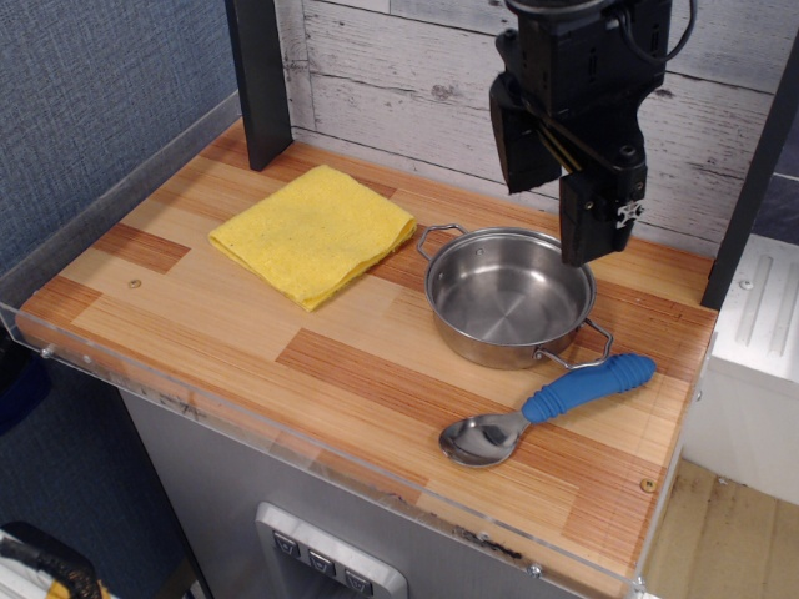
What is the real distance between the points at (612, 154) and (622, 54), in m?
0.037
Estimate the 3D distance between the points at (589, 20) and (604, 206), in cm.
6.5
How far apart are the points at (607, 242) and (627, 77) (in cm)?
6.8
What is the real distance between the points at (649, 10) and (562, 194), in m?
0.069
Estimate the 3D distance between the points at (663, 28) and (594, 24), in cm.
2.9
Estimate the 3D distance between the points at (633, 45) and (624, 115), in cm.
2.4
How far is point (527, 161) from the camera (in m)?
0.342
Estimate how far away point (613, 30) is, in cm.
25.9
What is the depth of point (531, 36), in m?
0.268
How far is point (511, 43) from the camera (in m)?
0.315
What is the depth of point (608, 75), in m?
0.272
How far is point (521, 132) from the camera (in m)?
0.329
